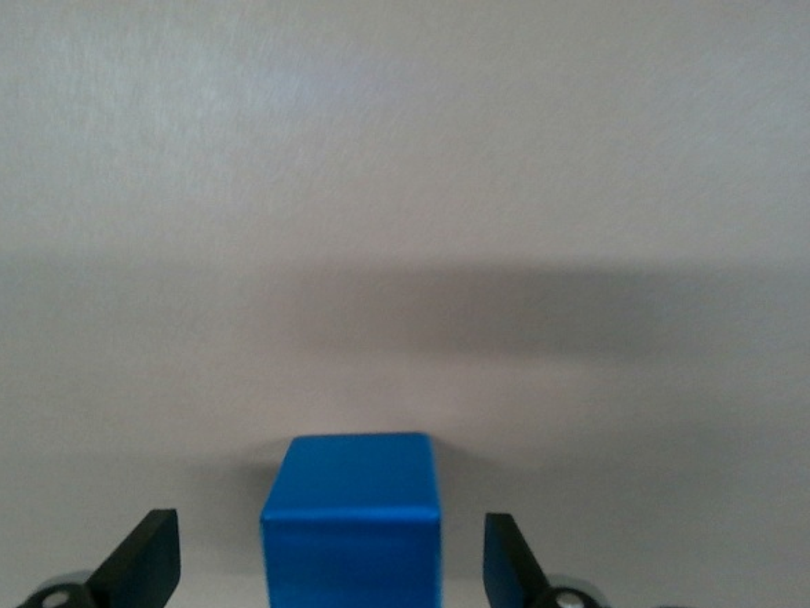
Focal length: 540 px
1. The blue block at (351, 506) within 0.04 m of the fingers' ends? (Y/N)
Y
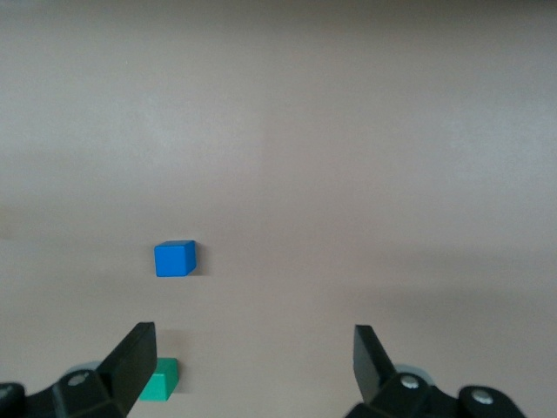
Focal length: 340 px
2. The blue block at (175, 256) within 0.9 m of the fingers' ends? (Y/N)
Y
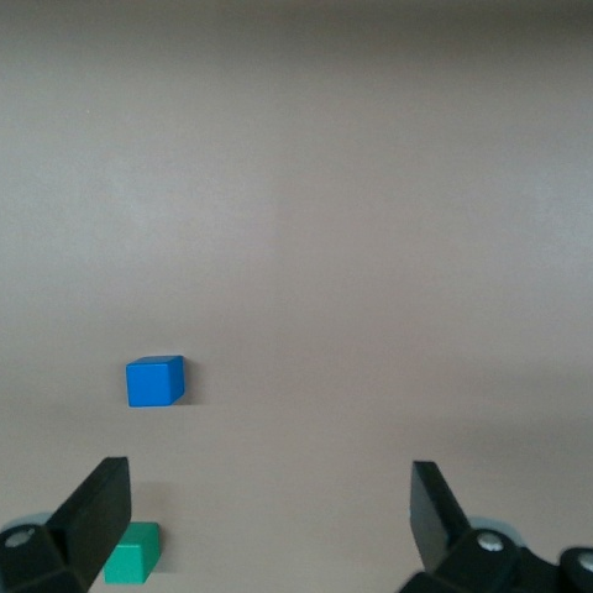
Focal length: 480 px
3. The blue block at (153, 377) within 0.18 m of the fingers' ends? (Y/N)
N
